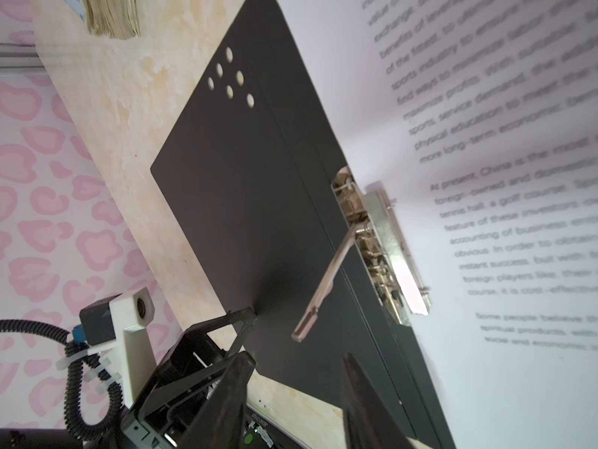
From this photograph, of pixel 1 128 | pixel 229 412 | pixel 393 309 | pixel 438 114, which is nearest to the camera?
pixel 229 412

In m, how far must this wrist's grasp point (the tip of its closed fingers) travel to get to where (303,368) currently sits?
0.199

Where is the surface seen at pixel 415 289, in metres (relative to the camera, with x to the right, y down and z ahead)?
(0.064, 0.034, 0.142)

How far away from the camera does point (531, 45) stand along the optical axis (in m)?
0.081

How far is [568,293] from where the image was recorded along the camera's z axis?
3.96 inches

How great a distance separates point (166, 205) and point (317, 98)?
283mm

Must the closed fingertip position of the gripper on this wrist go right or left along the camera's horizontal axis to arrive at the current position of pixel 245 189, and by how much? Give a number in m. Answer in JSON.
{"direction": "left", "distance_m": 0.041}

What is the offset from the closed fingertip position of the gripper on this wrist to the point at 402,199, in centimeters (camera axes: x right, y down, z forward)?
(5.5, -6.2, 3.2)

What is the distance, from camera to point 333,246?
0.170m

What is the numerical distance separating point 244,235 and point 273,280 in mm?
49

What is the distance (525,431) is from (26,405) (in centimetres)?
75.0

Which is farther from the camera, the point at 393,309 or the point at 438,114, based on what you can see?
the point at 393,309

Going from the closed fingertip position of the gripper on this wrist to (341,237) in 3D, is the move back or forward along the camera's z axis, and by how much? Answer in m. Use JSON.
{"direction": "forward", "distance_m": 0.069}

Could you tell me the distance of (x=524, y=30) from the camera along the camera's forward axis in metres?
0.081

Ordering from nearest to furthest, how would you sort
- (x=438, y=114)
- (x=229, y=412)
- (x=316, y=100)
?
(x=229, y=412), (x=438, y=114), (x=316, y=100)

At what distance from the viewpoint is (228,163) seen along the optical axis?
210 mm

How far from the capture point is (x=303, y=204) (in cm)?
17.3

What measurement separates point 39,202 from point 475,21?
2.362 feet

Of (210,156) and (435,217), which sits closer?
(435,217)

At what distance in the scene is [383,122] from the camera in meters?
0.117

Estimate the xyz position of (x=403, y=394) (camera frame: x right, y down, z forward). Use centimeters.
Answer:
(7.6, 11.6, 18.6)

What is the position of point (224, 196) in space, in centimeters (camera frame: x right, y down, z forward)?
(-7.0, -2.5, 23.5)

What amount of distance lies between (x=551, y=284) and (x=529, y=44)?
0.273 feet

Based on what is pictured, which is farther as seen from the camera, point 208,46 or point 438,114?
point 208,46

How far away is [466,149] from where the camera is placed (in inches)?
4.03

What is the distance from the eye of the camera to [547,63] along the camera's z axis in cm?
8.1

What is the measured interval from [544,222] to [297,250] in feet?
0.451
